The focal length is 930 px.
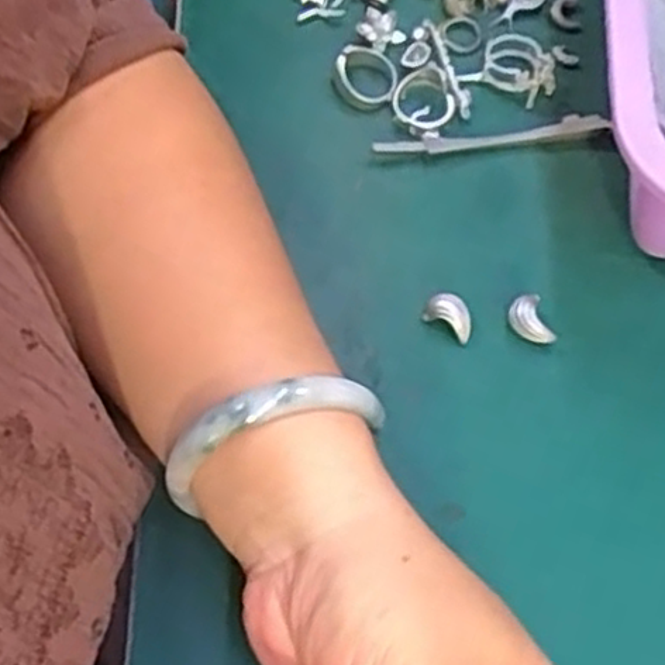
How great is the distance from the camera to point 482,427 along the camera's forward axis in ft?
1.126

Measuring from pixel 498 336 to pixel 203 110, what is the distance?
13.7 centimetres

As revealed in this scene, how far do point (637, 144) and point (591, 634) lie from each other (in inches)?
6.36

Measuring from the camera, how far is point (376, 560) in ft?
0.769

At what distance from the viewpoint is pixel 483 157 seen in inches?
15.17

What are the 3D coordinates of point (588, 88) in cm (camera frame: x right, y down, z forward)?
(11.0, -10.5, 40.7)

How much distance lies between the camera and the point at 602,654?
1.014ft

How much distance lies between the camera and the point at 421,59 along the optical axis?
0.401m

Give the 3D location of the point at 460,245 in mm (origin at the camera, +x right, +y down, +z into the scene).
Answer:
(50, -34, 368)

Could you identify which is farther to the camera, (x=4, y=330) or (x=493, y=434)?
(x=493, y=434)

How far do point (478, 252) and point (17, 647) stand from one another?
0.735 ft

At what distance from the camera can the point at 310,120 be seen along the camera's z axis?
15.55 inches

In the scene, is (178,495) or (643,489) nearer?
(178,495)

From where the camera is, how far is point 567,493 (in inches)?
13.16

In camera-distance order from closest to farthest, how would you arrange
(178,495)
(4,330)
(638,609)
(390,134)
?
(4,330), (178,495), (638,609), (390,134)

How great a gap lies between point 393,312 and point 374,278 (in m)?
0.017

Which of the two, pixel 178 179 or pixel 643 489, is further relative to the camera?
pixel 643 489

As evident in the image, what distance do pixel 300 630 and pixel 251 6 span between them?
0.285 m

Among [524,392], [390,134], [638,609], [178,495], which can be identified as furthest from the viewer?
[390,134]

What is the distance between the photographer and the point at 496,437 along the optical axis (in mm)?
342

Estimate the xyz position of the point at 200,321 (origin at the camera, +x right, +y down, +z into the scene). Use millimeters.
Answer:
(-39, -3, 278)

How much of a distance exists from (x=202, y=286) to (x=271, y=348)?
0.093 ft

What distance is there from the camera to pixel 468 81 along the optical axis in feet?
1.315
